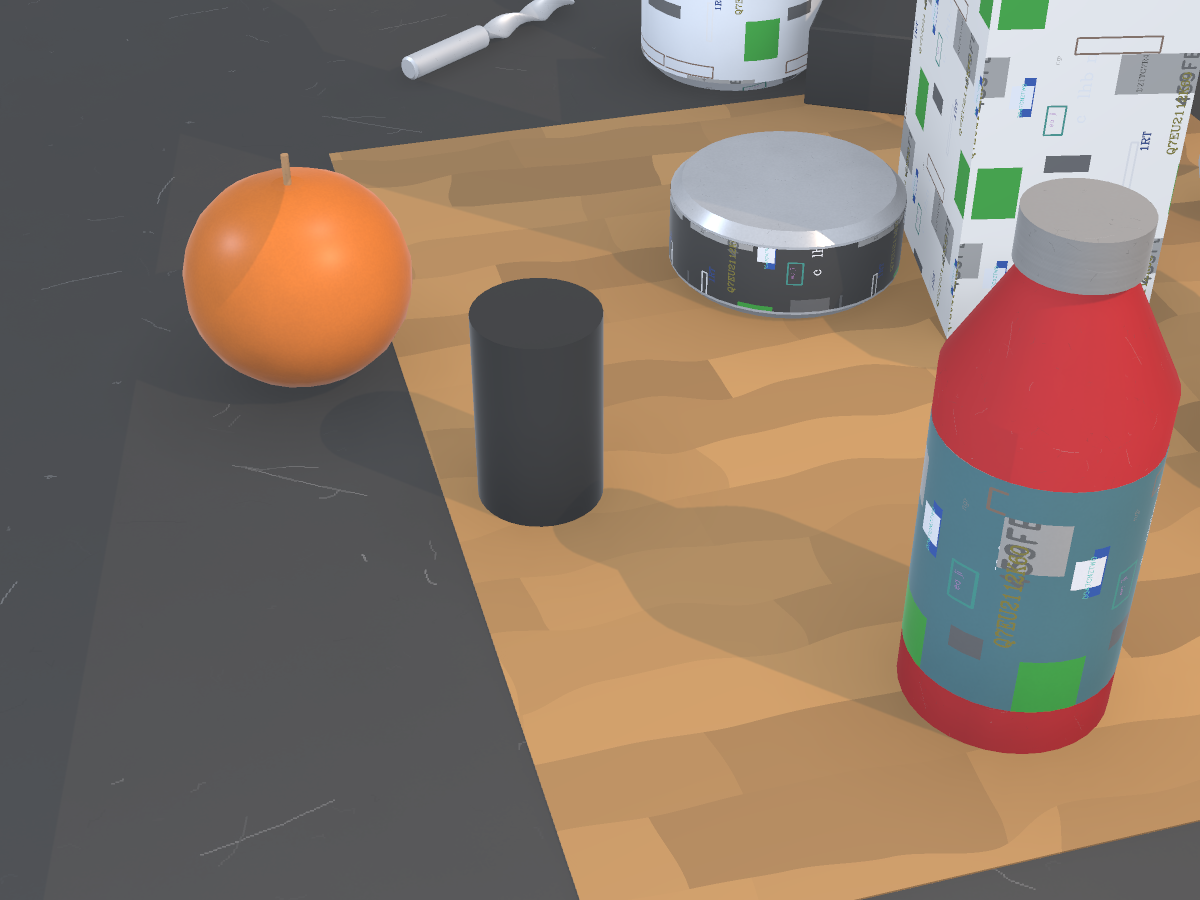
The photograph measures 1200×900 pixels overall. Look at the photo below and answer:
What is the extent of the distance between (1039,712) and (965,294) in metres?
0.20

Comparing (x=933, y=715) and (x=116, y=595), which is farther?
(x=116, y=595)

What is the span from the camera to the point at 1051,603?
1.370 ft

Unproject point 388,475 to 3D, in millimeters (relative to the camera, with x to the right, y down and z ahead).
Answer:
(-66, 8, 545)

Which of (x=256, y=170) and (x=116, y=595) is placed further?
(x=256, y=170)

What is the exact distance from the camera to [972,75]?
0.56 meters

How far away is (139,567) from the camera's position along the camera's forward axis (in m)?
0.51

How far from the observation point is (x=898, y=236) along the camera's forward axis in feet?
2.03

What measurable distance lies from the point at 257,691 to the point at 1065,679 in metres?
0.21

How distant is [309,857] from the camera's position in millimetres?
422

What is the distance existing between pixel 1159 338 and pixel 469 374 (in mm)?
257

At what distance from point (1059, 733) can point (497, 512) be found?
0.18 metres

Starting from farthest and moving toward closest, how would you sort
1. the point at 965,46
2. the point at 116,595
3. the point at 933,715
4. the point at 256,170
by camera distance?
the point at 256,170
the point at 965,46
the point at 116,595
the point at 933,715

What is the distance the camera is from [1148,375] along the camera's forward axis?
1.287 ft

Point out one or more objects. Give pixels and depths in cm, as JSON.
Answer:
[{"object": "cylinder", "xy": [538, 400], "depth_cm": 49.6}, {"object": "bottle", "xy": [1040, 479], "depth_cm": 39.7}]

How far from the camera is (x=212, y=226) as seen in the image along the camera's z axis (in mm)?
549

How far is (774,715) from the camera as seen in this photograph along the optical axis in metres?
0.46

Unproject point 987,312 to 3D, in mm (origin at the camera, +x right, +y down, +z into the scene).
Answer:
(89, -32, 402)
